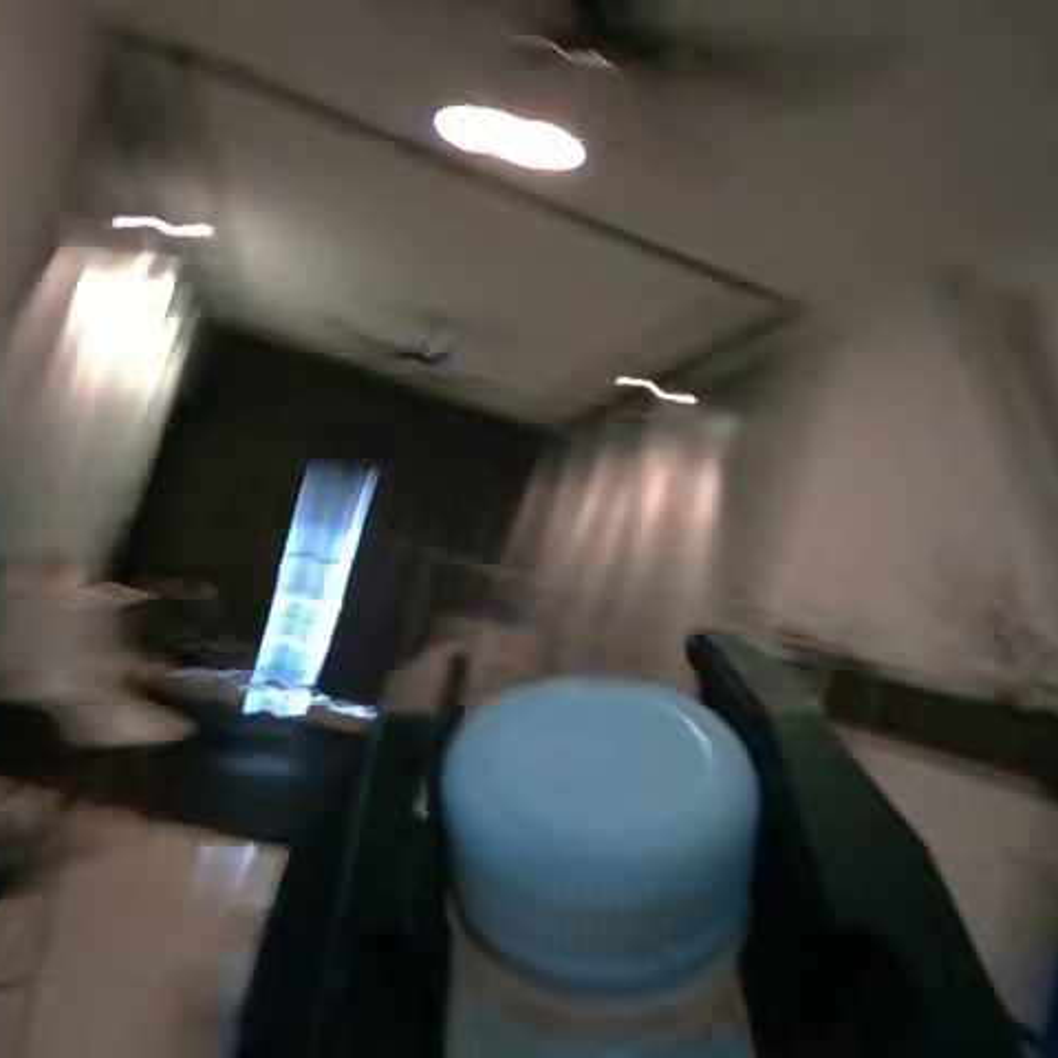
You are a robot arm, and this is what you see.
The bottle cap is roughly 2.6 centimeters across.
